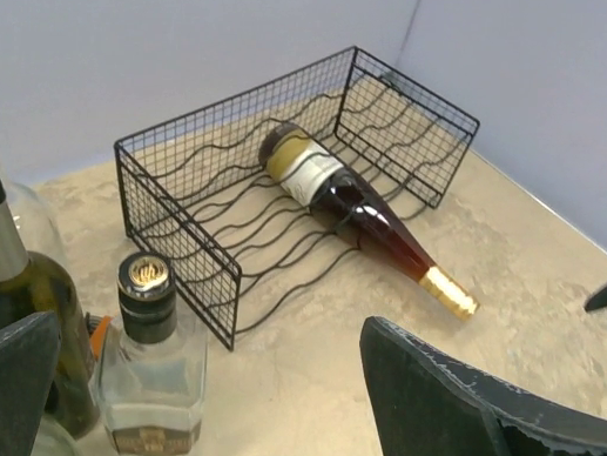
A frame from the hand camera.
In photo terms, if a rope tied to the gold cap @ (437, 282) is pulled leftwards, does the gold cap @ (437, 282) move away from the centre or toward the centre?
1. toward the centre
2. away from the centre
1.
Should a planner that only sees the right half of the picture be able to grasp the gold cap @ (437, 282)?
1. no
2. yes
2.
